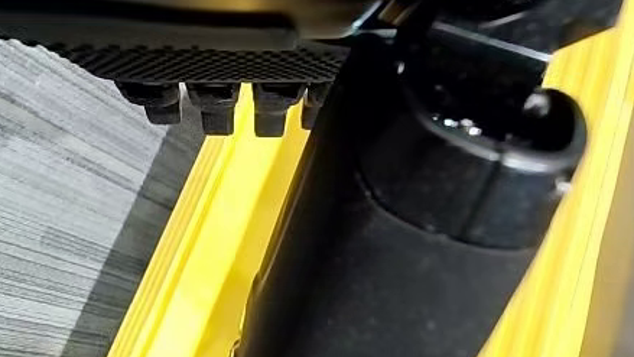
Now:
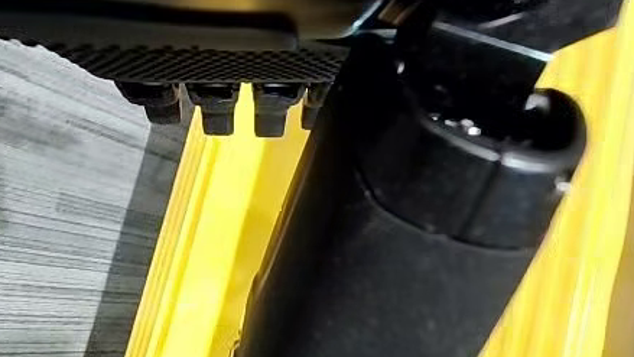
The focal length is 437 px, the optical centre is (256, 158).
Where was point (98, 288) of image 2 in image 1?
[68, 326]
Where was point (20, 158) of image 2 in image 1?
[14, 188]
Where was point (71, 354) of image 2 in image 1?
out of view
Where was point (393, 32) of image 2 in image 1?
on the gripper
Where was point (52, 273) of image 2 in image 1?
[24, 307]
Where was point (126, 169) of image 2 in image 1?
[115, 210]
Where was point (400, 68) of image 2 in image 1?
on the gripper
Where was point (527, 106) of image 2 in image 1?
on the gripper
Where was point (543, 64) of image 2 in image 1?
on the gripper
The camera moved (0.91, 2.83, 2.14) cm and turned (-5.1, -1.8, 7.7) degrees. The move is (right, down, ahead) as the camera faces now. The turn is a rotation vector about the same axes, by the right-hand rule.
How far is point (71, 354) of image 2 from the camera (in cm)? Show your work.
In image 1: out of view, so can't triangulate
Estimated depth ≈ 62.2 cm
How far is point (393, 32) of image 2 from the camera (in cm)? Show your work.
In image 1: it moves with the camera, so can't triangulate
Estimated depth ≈ 6.5 cm
